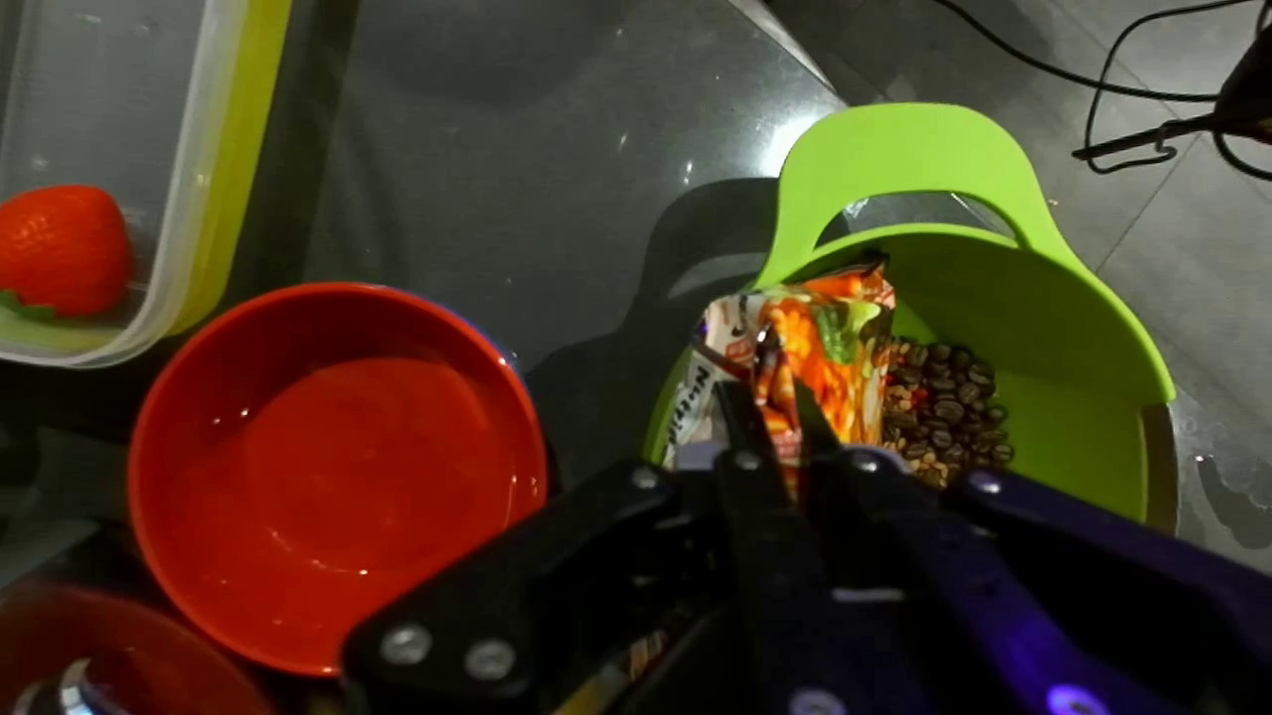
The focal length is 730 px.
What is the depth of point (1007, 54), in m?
1.242
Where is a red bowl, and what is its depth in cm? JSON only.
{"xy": [338, 458], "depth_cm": 29.7}
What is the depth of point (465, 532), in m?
0.302
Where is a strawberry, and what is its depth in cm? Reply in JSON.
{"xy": [64, 234], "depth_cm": 25.0}
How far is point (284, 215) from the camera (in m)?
0.293
